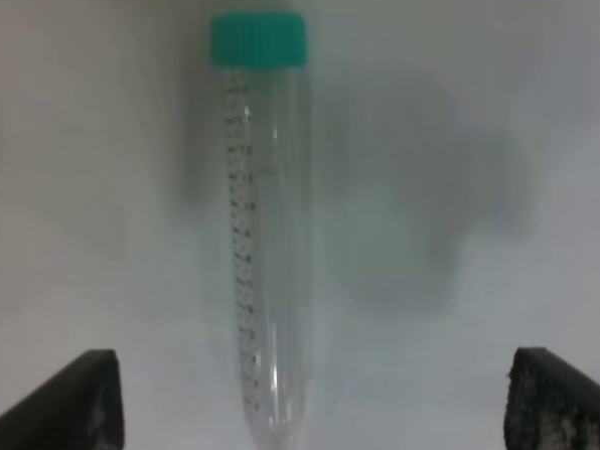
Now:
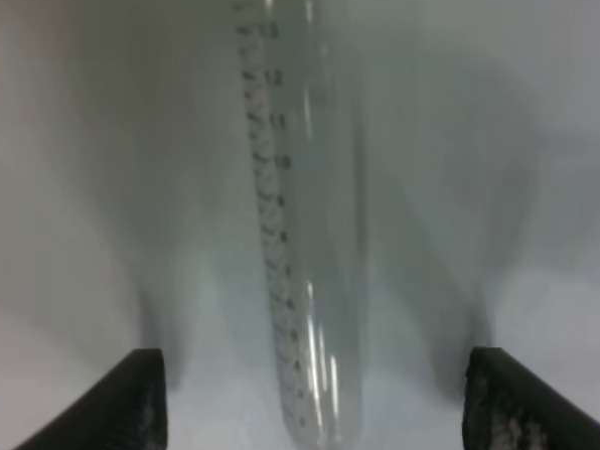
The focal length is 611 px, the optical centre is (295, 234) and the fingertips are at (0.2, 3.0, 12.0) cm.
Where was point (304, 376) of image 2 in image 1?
[259, 368]
